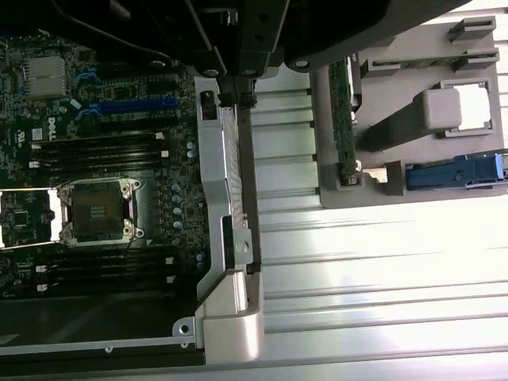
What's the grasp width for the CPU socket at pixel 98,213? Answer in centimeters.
Approximately 8 centimeters.

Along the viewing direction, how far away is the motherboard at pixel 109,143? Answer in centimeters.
Approximately 35 centimeters.

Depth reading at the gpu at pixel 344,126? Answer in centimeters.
Approximately 30 centimeters.

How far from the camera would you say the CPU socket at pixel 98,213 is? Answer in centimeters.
Approximately 35 centimeters.

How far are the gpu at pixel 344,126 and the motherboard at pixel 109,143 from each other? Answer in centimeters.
Approximately 26 centimeters.

